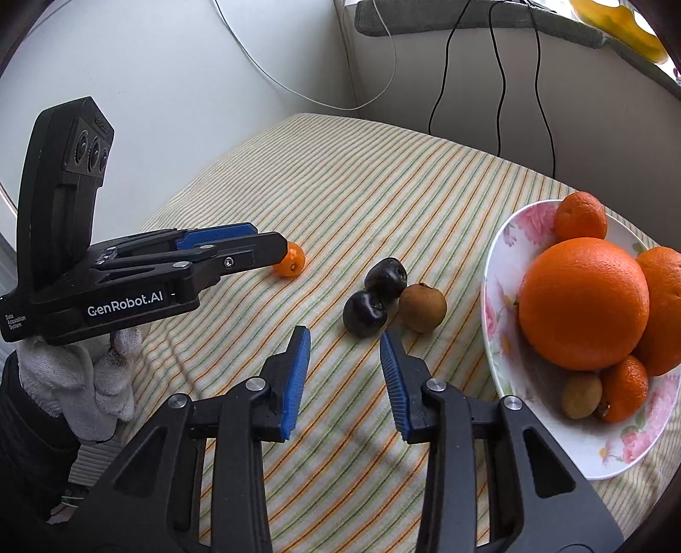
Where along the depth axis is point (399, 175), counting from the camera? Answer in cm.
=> Approx. 22.7 cm
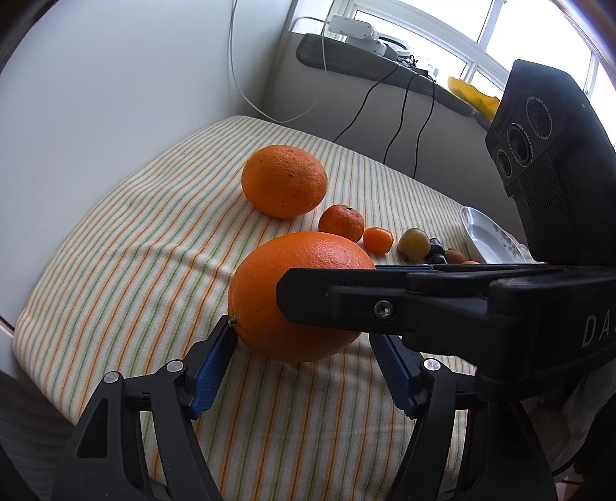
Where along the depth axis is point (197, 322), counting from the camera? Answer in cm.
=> Approx. 12.7 cm
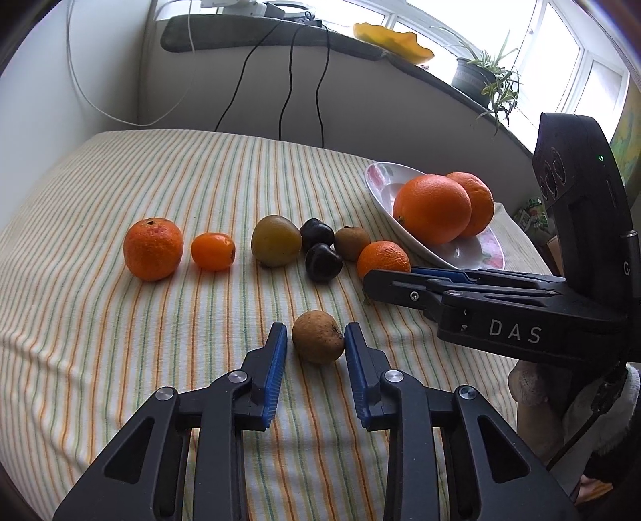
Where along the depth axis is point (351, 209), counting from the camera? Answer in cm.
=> Approx. 23.6 cm
